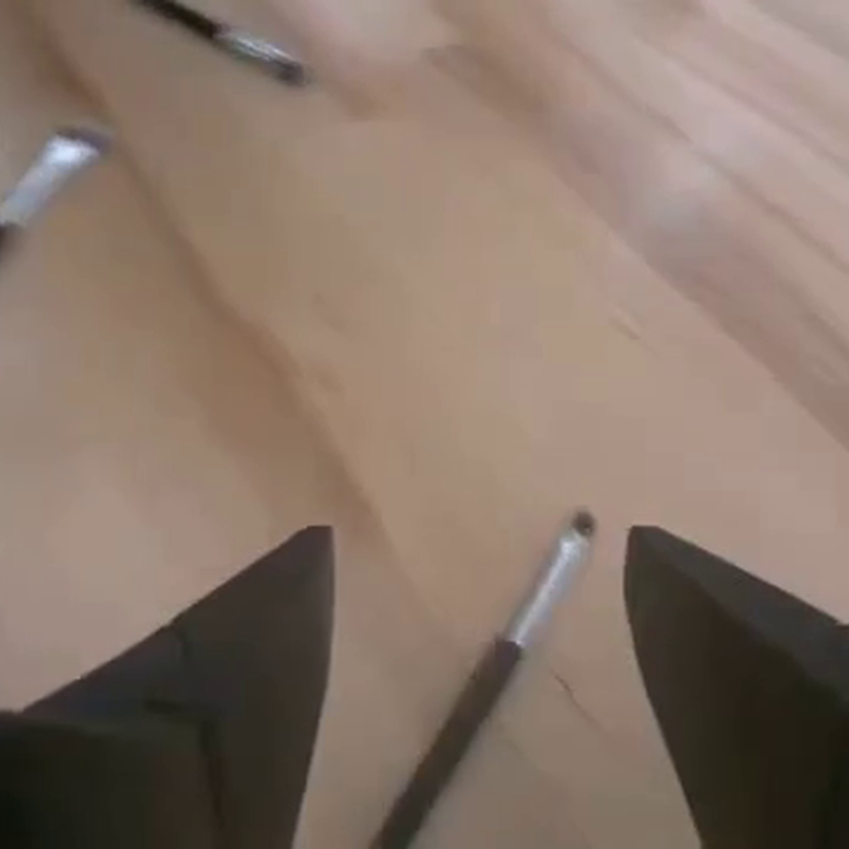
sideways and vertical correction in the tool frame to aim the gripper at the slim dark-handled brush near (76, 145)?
It's 120 mm left and 54 mm up.
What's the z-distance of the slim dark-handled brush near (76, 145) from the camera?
That's 247 mm.
